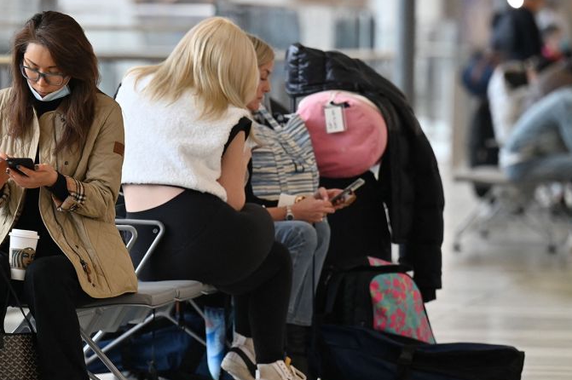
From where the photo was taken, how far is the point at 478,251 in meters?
20.3

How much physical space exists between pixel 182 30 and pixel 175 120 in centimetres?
1910

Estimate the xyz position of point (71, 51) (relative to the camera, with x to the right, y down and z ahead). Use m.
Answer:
(-0.62, -0.40, 9.29)

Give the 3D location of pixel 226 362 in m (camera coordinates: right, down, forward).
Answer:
(-0.20, 0.58, 10.76)

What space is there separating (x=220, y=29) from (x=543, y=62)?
13.9 metres

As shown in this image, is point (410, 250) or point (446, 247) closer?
point (410, 250)

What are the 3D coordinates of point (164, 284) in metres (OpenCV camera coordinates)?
(-0.38, 0.29, 10.02)

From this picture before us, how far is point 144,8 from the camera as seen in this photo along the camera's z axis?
41079 mm

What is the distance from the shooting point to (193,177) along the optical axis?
9.97 m

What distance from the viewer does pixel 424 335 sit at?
11.5 metres

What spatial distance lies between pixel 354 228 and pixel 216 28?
1.99 meters

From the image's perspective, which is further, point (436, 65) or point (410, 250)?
point (436, 65)

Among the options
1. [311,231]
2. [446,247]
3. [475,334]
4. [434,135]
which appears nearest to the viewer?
[311,231]

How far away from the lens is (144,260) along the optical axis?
10070 mm

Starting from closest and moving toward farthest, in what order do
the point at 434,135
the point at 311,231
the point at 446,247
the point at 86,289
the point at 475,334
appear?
the point at 86,289
the point at 311,231
the point at 475,334
the point at 446,247
the point at 434,135

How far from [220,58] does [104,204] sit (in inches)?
37.7

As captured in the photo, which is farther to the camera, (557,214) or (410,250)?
(557,214)

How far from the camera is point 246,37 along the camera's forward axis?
409 inches

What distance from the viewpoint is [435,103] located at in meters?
40.7

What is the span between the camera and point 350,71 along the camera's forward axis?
12140 millimetres

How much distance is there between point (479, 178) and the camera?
66.9ft

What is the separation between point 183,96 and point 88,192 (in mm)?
1035

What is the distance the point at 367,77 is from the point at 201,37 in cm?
211
